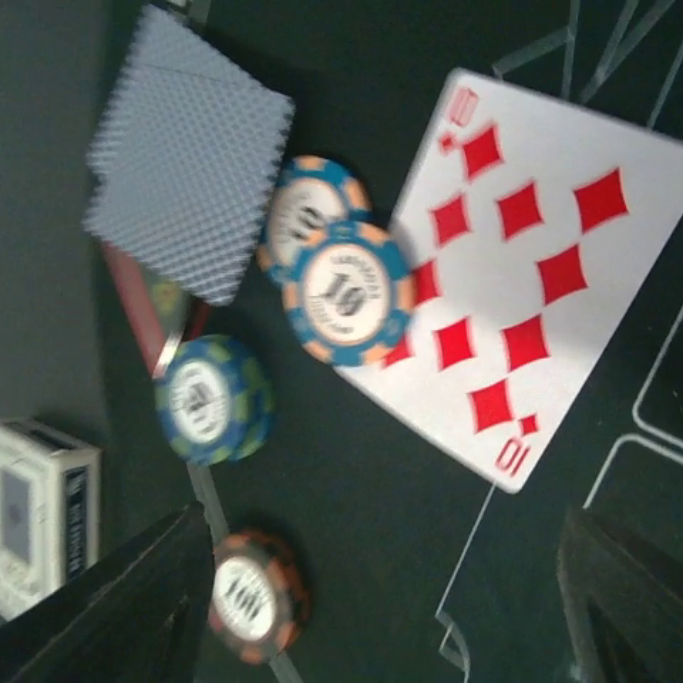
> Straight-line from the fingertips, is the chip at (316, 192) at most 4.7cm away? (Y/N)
N
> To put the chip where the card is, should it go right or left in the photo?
right
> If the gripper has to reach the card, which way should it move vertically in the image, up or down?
up
